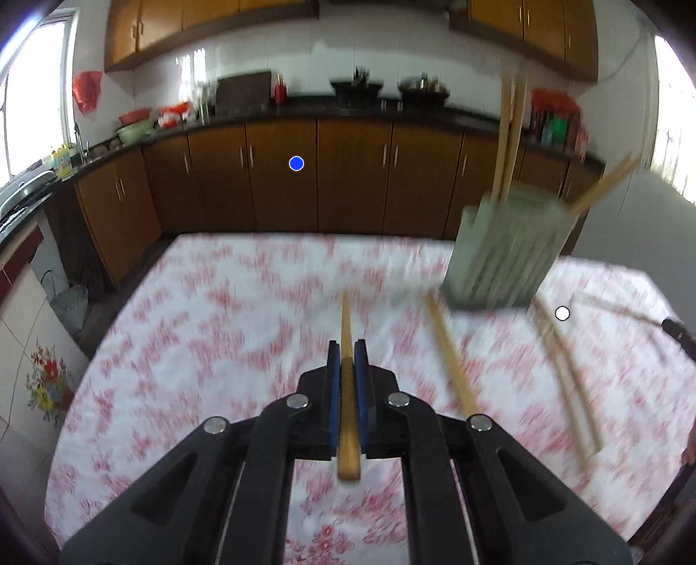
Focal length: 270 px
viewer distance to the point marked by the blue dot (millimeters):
1282
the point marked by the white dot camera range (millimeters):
298
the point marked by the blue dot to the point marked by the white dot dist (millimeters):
1325
